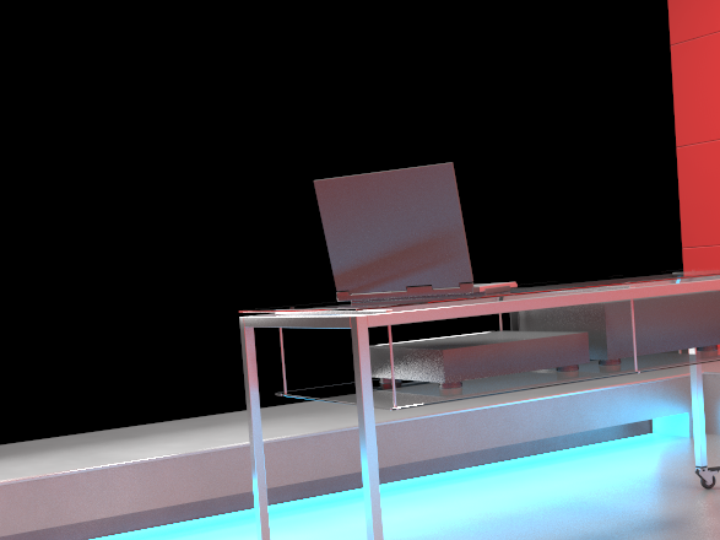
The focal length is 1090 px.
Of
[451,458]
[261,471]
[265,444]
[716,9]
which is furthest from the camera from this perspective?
[716,9]

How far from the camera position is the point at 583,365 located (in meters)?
2.81

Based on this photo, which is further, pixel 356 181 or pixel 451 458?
pixel 451 458

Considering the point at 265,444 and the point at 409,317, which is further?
the point at 265,444

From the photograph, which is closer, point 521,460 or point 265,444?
point 265,444

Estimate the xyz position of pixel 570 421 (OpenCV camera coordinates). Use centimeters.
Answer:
(78, 56, 407)

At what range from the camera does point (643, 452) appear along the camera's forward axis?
163 inches

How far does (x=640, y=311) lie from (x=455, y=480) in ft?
4.20

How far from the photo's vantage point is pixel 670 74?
5533 millimetres

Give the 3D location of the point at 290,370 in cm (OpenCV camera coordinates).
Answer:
(-28, 40, 436)

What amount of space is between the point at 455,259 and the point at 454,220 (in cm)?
9

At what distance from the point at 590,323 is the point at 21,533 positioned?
178 centimetres

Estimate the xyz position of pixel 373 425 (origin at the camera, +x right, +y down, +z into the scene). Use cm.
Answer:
(3, 31, 218)

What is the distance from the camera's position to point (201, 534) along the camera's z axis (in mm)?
3258

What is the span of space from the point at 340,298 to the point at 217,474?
105cm

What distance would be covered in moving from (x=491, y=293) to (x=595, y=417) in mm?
1848

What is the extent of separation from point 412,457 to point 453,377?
1.28 meters

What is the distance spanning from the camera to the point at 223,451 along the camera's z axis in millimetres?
3327

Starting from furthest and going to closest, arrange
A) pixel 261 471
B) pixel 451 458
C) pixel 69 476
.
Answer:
pixel 451 458 → pixel 69 476 → pixel 261 471

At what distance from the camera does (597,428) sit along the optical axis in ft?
13.6

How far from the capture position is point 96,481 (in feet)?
10.2

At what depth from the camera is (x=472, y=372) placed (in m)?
2.50

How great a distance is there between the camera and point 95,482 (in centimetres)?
311
